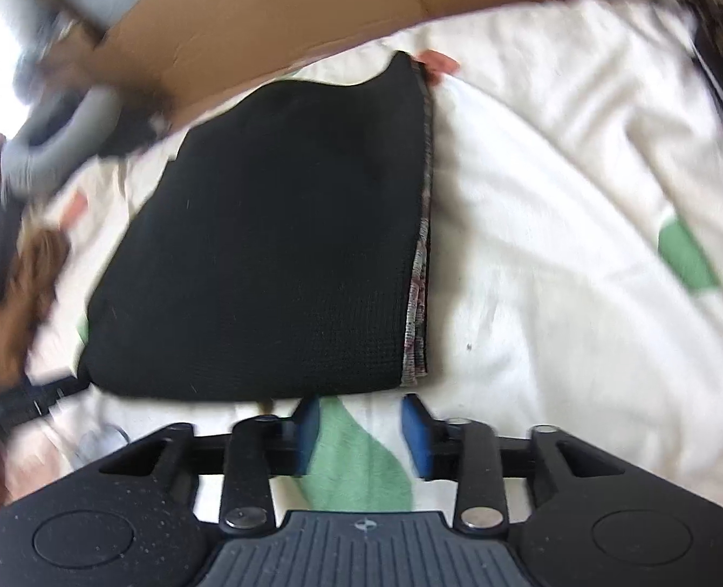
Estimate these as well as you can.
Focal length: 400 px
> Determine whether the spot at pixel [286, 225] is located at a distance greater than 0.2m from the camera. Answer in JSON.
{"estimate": true}
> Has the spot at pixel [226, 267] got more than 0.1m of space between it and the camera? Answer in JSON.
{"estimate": true}
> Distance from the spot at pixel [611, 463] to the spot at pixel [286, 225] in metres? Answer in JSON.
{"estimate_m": 0.214}
